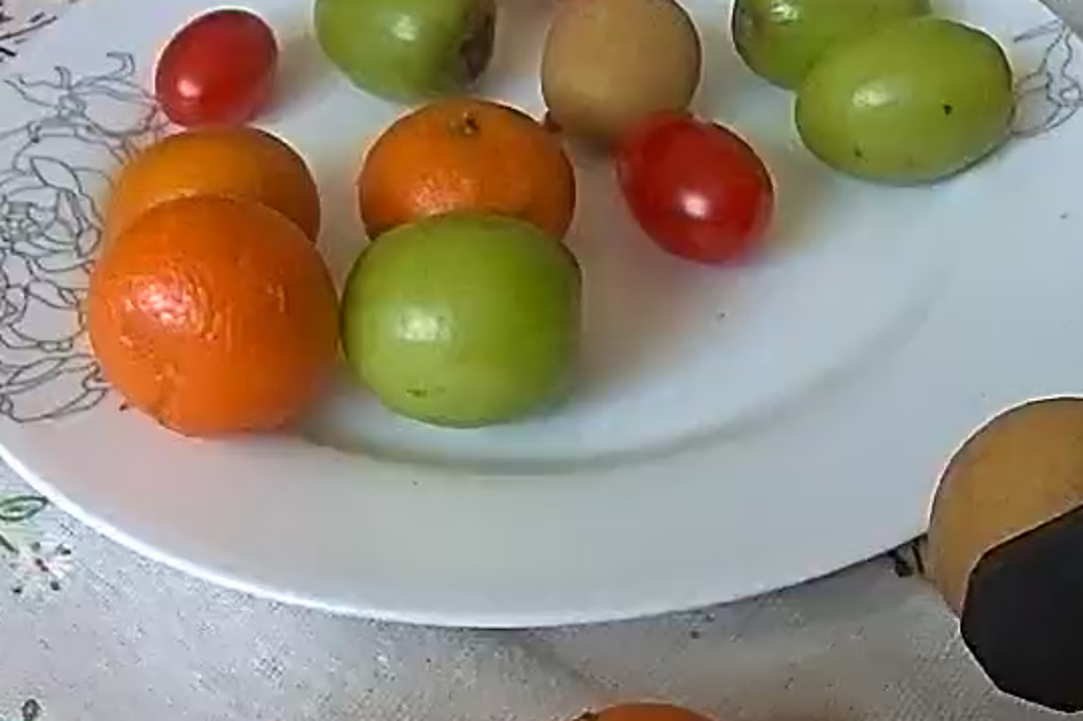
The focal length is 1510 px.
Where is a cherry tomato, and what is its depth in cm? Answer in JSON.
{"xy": [695, 188], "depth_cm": 22.1}
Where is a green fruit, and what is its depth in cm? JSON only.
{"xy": [459, 315], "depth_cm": 19.0}
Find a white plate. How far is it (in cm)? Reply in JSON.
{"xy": [761, 423], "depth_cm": 20.5}
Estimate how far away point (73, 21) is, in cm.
27.3
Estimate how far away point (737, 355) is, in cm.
21.8
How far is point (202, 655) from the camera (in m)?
0.19
